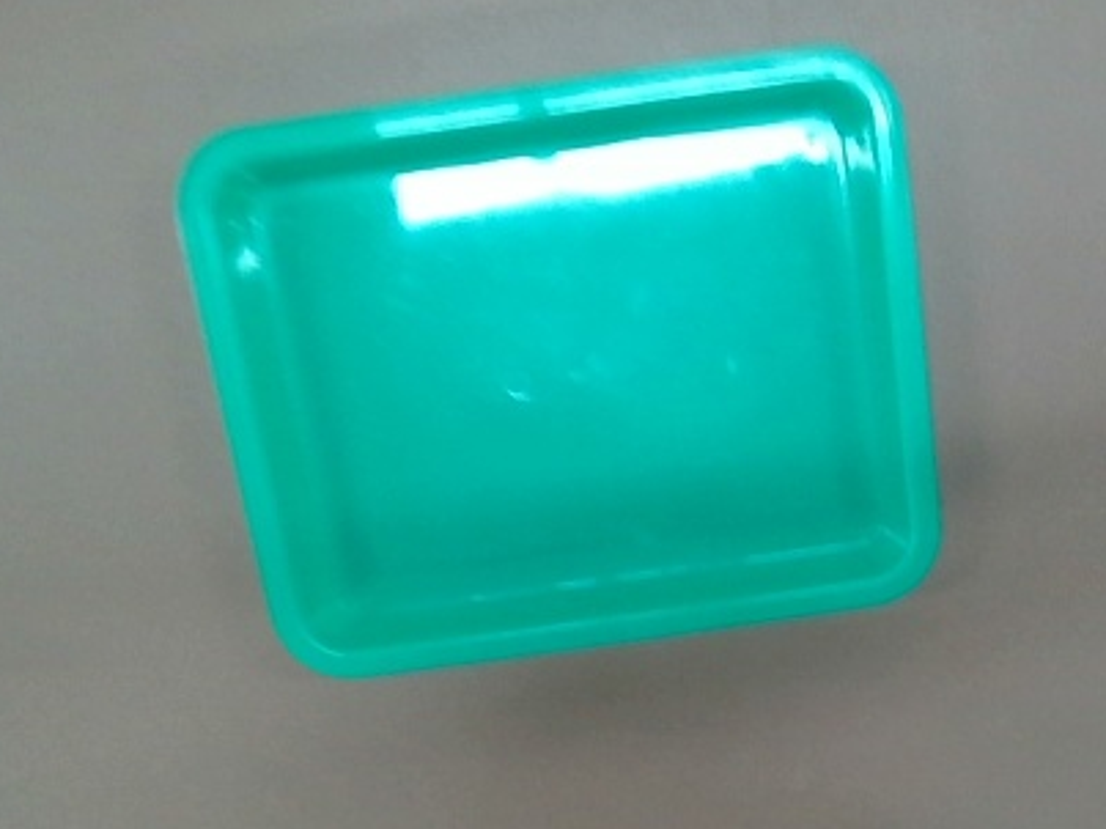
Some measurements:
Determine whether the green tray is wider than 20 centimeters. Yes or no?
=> Yes.
